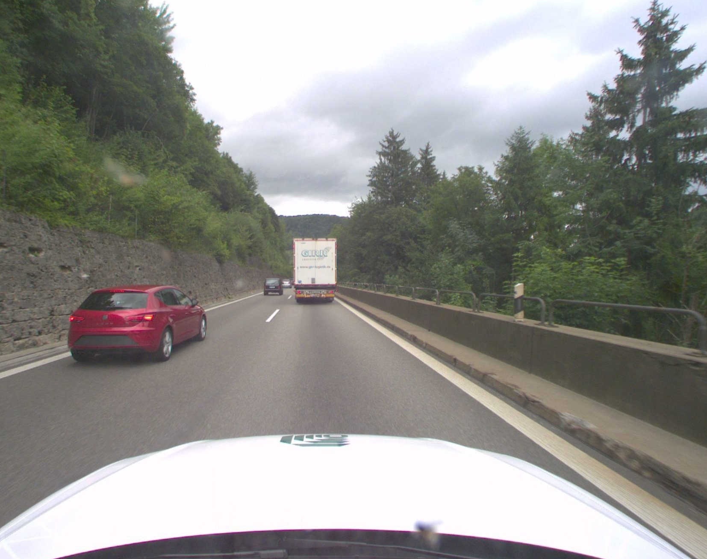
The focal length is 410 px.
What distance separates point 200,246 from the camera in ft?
86.3

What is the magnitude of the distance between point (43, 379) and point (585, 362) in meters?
7.43

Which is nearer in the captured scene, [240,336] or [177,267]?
[240,336]

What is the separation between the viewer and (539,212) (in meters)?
25.1

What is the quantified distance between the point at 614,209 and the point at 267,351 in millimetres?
14103

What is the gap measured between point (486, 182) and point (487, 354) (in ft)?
84.2

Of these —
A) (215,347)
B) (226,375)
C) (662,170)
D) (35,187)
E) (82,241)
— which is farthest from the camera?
(662,170)

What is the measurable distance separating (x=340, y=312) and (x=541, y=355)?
12736 mm

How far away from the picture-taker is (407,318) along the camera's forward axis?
542 inches

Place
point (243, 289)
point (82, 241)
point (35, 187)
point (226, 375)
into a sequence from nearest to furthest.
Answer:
point (226, 375)
point (35, 187)
point (82, 241)
point (243, 289)

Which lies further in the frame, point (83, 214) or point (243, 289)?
point (243, 289)

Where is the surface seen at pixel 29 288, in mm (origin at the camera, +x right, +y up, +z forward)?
(-7433, -207, 8736)

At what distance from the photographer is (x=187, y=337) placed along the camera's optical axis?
348 inches

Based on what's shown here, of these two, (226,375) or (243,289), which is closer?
(226,375)

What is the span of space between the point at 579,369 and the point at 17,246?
11.0m

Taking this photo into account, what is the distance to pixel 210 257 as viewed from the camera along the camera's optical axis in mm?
28311

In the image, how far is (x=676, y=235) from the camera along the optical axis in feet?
56.5

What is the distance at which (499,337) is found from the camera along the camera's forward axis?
7.48 metres

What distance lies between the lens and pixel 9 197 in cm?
920

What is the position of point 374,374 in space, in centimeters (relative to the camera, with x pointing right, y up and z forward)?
(29, -147, 662)

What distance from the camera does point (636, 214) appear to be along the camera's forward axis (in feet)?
51.4

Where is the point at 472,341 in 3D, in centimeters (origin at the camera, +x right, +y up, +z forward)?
(232, -122, 862)

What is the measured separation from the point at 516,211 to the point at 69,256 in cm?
2318
